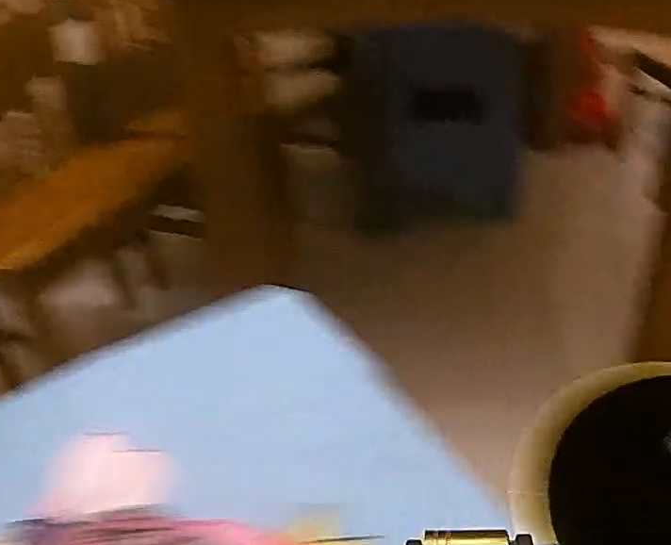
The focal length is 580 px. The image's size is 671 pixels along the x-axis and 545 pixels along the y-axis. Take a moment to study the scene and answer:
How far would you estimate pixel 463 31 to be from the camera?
1.273 m

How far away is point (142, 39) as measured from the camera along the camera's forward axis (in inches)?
49.37

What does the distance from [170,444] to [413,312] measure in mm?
931

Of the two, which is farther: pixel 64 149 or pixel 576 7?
pixel 64 149

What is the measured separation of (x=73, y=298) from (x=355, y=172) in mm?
828

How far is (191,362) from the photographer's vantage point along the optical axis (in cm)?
39.0

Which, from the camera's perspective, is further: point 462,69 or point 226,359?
point 462,69

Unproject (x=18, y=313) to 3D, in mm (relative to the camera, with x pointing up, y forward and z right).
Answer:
(-29, 728, -449)

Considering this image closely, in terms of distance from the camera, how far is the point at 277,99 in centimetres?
119.9

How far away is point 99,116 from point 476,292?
0.941 meters

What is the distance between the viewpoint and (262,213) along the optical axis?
894 mm

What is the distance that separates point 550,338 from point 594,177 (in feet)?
2.995

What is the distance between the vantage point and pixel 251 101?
0.833 m

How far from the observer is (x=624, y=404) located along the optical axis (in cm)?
35.2

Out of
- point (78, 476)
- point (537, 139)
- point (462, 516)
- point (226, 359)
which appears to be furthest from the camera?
point (537, 139)

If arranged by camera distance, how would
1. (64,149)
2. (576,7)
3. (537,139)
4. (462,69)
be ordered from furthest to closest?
1. (537,139)
2. (462,69)
3. (64,149)
4. (576,7)

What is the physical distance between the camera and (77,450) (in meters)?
0.330

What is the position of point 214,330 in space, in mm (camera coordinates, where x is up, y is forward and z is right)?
(-39, 416, -89)

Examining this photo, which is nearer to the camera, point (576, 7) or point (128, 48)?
point (576, 7)

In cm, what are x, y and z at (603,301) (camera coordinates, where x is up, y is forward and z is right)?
(-4.7, 117.3, 58.3)

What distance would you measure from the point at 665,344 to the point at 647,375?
2.058 ft

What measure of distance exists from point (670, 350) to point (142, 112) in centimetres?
123.3

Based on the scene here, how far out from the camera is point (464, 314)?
1196 mm
